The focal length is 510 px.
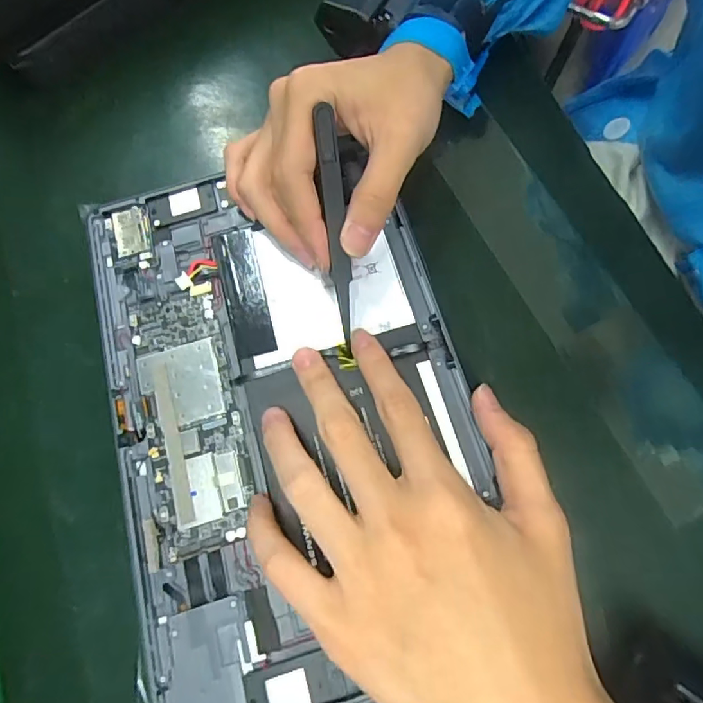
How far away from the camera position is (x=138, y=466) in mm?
253

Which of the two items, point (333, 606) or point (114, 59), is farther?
point (114, 59)

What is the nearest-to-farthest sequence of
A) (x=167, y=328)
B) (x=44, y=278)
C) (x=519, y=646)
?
(x=519, y=646), (x=167, y=328), (x=44, y=278)

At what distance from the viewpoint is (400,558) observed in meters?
0.190

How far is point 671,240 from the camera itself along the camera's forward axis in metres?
0.338

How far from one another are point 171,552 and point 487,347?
182 millimetres

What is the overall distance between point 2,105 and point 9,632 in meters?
0.301

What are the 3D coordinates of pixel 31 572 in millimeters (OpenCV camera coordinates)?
(-161, 107, 276)

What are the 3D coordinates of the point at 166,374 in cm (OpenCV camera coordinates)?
(-9.3, 0.9, 25.9)

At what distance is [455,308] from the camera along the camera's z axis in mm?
281

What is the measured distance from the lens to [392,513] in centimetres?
19.7

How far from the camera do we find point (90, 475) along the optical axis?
284 mm

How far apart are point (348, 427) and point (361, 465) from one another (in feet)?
0.052

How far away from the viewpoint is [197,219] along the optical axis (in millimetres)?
275

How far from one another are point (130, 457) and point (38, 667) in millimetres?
108

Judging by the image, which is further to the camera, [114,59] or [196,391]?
[114,59]

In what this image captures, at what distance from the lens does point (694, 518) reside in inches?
10.15

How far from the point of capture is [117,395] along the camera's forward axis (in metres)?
0.257

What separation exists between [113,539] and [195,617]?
6.8cm

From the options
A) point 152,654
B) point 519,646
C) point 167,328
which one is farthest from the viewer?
point 167,328

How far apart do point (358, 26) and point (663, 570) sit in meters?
0.323

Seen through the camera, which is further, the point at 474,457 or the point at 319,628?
the point at 474,457

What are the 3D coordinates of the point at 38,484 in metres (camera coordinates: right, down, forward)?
(-0.166, 0.067, 0.284)
